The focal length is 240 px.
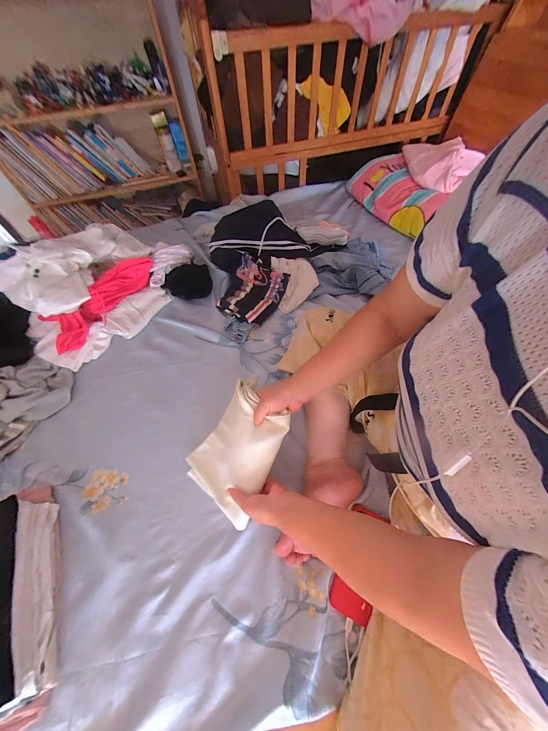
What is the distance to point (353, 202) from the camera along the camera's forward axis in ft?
3.467

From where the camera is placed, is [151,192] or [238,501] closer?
[238,501]

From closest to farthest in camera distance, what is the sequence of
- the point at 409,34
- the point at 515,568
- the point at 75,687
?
the point at 515,568
the point at 75,687
the point at 409,34

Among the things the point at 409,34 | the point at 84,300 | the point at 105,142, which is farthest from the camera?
the point at 105,142

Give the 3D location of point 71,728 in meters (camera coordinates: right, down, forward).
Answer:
(-0.302, 0.541, 0.353)

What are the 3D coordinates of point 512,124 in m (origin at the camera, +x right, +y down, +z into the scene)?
(0.992, -1.000, 0.984)

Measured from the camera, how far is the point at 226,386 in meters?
0.639

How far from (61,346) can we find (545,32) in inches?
74.82

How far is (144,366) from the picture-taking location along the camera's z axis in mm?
685

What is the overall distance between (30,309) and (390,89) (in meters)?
1.497

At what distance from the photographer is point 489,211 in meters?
0.190

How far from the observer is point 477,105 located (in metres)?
0.958

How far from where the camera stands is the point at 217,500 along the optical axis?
47.8 cm

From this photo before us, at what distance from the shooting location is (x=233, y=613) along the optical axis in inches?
16.06

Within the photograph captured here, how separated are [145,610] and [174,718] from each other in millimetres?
137

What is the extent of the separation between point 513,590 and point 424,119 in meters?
1.558

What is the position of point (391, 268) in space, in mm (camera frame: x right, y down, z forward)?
(404, -332, 812)

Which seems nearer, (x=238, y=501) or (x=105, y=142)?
(x=238, y=501)

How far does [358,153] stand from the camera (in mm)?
1057

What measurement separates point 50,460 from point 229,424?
0.438 meters

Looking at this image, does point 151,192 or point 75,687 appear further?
point 151,192

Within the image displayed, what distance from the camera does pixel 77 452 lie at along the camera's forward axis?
0.562 meters

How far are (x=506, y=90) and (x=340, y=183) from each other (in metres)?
0.657
